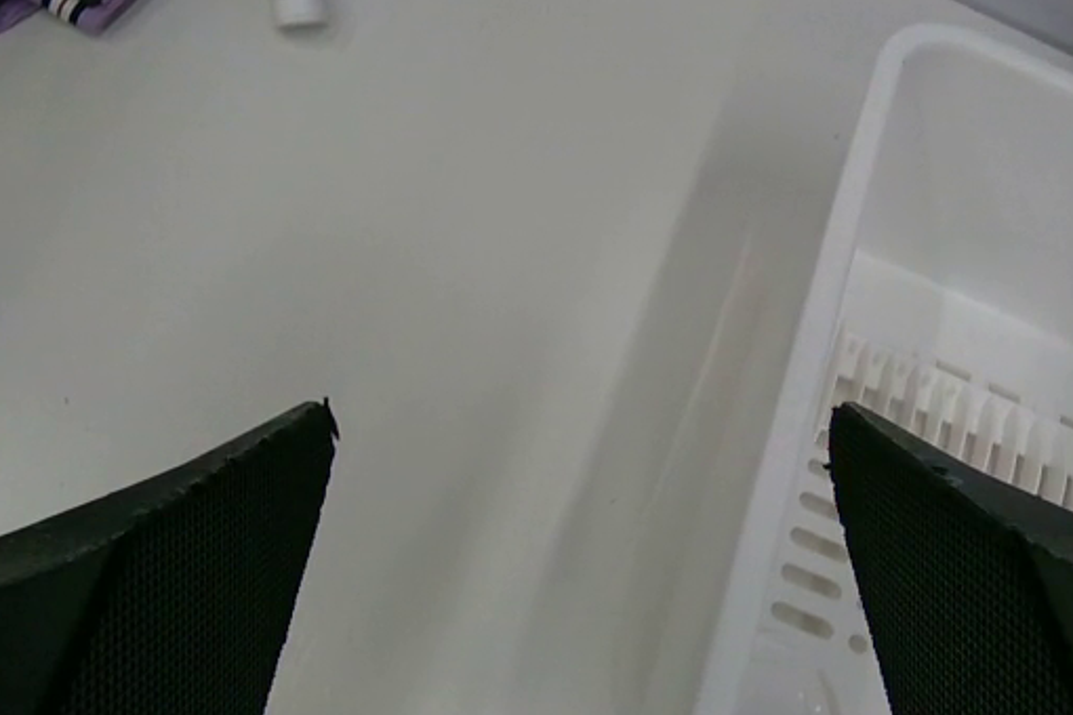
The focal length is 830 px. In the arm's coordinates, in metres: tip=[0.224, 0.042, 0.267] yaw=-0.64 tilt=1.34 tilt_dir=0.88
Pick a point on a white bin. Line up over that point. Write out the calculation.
White bin: at (1042, 282)
Going straight down, the gripper lands at: (468, 596)
Error right in the image ≈ 0.298 m
Error up in the image ≈ 0.163 m
Image right, in the arm's axes = (cos(yaw), sin(yaw)) = (cos(-0.64), sin(-0.64)) = (0.802, -0.597)
Image up, in the arm's axes = (-sin(yaw), cos(yaw)) = (0.597, 0.802)
Move = error right × image right + error up × image up = 0.298 × (0.802, -0.597) + 0.163 × (0.597, 0.802) = (0.336, -0.047) m
Target = tip + move = (0.224, 0.042) + (0.336, -0.047) = (0.560, -0.005) m
Length of the move = √(0.336² + (-0.047)²) = 0.339 m
Lined up already (within 0.02 m)? 0.339 ≥ 0.02, so no
